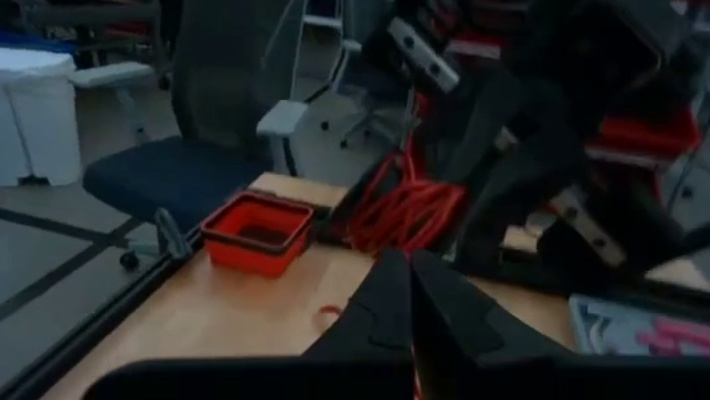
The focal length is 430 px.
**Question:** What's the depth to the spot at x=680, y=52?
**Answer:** The camera is 0.18 meters from the spot at x=680, y=52.

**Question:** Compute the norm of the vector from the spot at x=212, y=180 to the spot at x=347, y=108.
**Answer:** They're about 2.41 meters apart.

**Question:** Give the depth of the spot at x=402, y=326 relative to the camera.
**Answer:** I'd say 0.07 meters.

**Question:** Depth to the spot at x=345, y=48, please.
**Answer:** Estimated at 2.98 meters.

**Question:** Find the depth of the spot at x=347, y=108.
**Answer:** Close to 3.58 meters.

